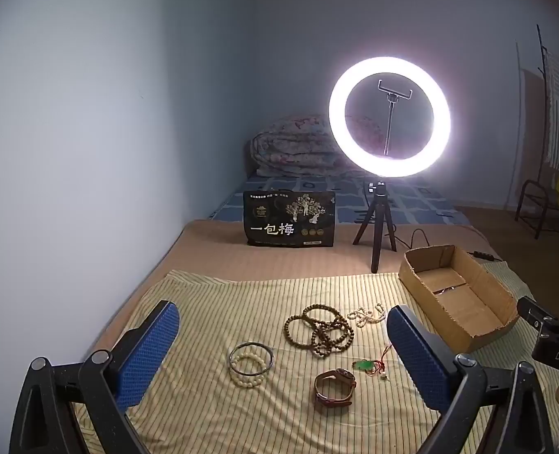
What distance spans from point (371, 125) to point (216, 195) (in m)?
0.841

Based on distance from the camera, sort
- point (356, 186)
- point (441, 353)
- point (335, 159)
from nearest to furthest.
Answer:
point (441, 353), point (356, 186), point (335, 159)

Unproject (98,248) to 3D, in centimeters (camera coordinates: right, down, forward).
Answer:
(-36.2, 4.0, 41.1)

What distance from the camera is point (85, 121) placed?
13.47 inches

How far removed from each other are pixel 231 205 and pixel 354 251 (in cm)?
56.7

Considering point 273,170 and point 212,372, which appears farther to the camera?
point 273,170

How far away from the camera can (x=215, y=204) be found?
3.237 ft

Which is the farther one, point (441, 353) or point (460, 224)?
point (460, 224)

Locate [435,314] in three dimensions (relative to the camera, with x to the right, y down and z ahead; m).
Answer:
(0.272, 0.151, 0.360)

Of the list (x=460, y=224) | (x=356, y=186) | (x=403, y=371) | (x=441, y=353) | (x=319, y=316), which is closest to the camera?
(x=441, y=353)

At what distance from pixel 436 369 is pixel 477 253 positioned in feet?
2.324

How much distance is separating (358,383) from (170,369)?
29.1cm

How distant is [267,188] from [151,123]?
2.223 ft

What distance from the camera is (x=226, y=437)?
0.236 m

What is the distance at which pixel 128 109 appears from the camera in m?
0.460

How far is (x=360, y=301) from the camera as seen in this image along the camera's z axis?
0.460 meters

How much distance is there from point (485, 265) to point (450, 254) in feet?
0.461

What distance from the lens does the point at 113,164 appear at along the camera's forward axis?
44.3 cm

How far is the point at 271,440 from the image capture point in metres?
0.235

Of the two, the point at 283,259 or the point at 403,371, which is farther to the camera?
the point at 283,259

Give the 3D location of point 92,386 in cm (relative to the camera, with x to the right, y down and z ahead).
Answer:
(-5.5, 4.6, 4.8)

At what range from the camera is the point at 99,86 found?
0.354 metres

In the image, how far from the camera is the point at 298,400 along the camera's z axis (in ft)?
0.945
